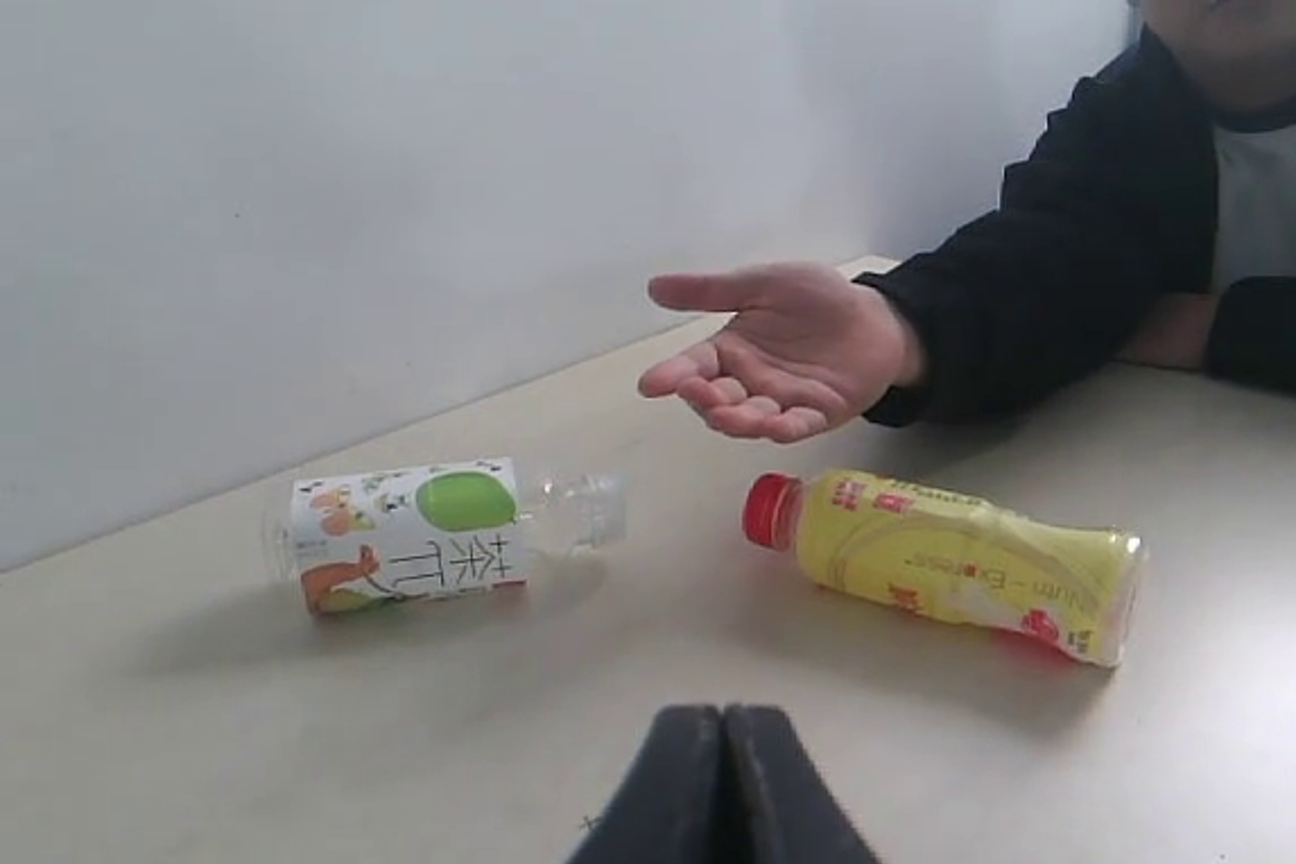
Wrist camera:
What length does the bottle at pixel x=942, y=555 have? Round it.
~8 in
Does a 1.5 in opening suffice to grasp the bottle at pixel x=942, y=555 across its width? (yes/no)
no
